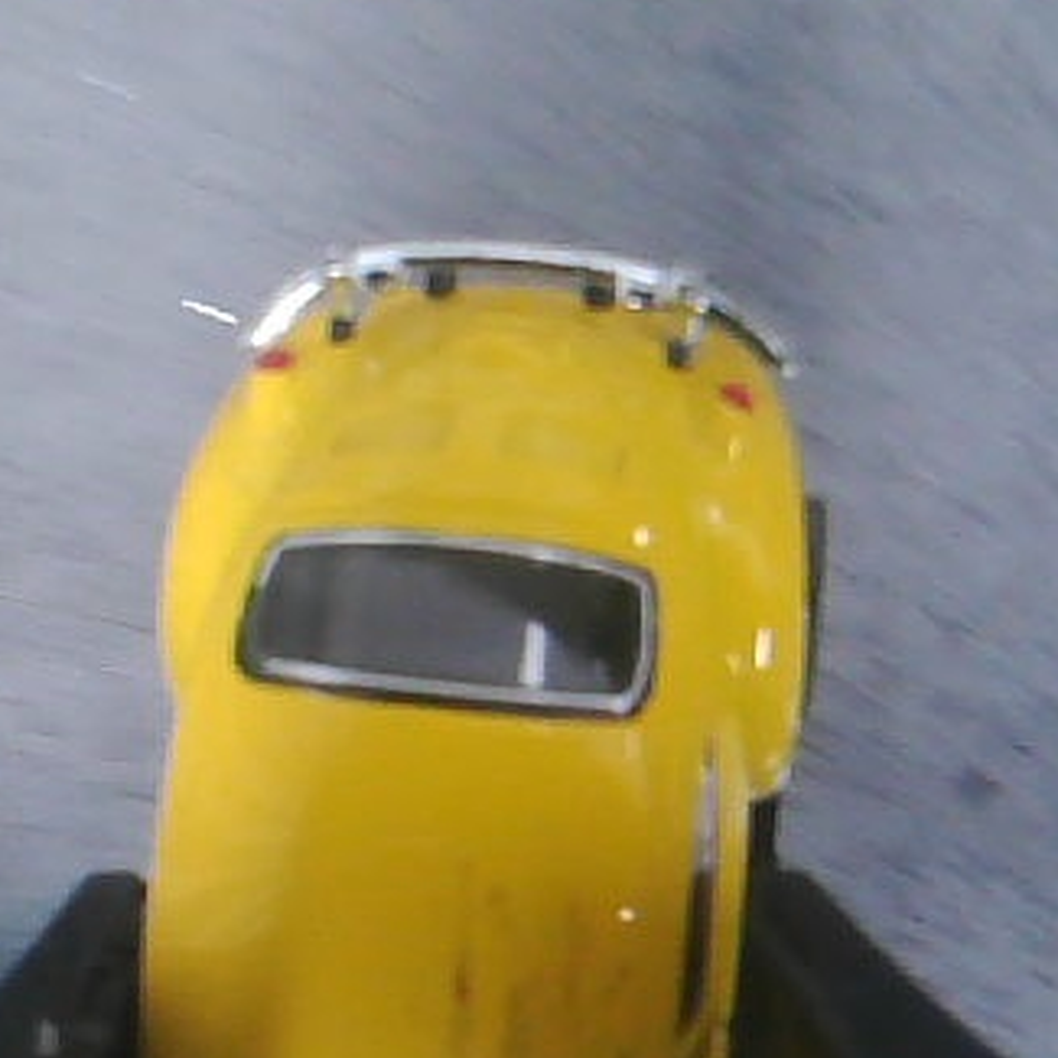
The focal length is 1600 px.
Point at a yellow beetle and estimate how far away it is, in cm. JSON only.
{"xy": [493, 600], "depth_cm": 9.8}
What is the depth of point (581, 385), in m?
0.110
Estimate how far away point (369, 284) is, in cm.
12.0
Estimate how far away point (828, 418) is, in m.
0.268
